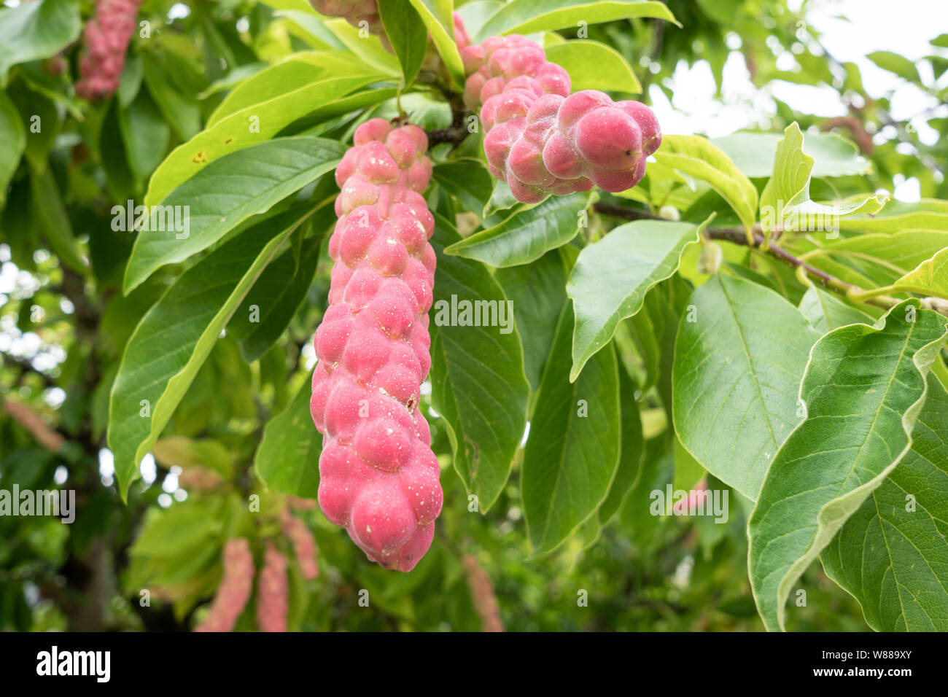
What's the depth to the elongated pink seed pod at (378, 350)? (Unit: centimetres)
approx. 26.4 cm
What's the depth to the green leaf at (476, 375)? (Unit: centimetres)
approx. 36.4 cm
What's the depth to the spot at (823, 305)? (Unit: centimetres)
approx. 34.6 cm
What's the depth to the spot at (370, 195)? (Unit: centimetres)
approx. 30.7 cm
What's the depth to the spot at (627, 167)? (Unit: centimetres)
approx. 25.7 cm
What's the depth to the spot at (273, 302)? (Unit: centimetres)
approx. 40.1 cm
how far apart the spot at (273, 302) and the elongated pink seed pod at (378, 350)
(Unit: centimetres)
approx. 14.8 cm
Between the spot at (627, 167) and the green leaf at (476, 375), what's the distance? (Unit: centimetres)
approx. 12.6 cm
